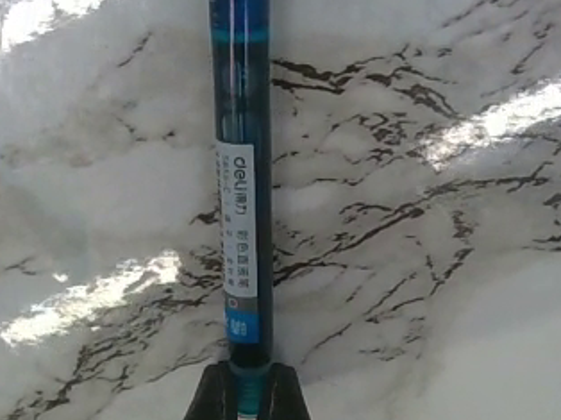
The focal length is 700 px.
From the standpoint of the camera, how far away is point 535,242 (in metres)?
0.135

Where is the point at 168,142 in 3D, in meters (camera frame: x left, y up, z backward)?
(0.020, 0.012, -0.130)

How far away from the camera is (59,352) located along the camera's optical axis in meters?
0.149

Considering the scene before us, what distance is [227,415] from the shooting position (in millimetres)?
108

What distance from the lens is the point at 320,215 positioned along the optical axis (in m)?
0.134

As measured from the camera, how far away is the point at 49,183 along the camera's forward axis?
133 millimetres

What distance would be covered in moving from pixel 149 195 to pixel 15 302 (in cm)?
3.9

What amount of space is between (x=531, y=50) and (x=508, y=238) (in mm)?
35

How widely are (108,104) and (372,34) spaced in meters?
0.048

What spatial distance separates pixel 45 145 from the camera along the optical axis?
131mm

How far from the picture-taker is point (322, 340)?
146 mm

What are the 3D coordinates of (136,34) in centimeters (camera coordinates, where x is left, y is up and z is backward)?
(2.4, 2.9, -12.2)

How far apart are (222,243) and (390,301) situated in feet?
0.120

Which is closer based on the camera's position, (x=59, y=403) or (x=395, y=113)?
(x=395, y=113)

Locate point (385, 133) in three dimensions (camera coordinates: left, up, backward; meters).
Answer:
(-0.019, 0.013, -0.128)

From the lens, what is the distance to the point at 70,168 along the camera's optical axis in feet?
0.433

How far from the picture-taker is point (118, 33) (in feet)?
0.402

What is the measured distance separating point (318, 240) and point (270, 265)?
0.011 meters

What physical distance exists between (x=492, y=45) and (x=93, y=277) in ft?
0.284

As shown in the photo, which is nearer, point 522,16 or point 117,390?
point 522,16

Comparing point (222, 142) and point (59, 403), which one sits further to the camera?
point (59, 403)
